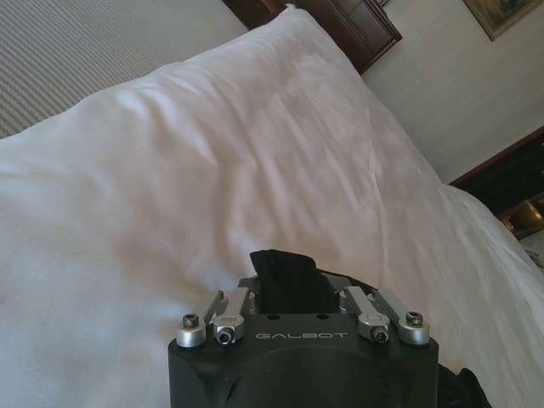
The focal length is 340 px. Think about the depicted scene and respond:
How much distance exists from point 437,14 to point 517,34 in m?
0.669

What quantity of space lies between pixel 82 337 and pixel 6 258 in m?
0.043

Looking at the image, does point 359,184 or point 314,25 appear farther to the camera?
point 314,25

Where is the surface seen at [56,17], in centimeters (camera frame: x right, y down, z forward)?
(-32.8, -29.0, 50.1)

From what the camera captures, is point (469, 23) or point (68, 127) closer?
point (68, 127)

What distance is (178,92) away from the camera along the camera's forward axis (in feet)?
1.014

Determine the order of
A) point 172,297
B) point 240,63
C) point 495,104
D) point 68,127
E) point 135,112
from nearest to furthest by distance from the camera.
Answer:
point 172,297 → point 68,127 → point 135,112 → point 240,63 → point 495,104

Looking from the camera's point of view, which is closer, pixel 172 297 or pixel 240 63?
pixel 172 297

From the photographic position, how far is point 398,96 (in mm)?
3167

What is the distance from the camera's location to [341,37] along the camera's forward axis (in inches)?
101.59

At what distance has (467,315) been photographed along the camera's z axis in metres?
0.524

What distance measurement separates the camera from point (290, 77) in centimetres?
60.1

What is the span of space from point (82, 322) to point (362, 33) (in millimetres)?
2870

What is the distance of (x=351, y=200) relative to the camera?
424mm

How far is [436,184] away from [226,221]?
1.057 meters

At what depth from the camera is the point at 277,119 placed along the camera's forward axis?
41.8 cm

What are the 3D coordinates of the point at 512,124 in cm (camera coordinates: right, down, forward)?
(222.5, -79.2, 311.0)

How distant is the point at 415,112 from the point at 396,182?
2903 millimetres

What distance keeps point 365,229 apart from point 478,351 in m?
0.271

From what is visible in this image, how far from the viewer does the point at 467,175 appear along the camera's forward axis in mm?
3354

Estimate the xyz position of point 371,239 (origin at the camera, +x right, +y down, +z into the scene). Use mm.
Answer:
(114, 35, 389)

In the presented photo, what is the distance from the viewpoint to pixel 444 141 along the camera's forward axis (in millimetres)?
3300

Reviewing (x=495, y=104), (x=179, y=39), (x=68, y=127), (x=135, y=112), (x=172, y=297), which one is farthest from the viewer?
(x=495, y=104)
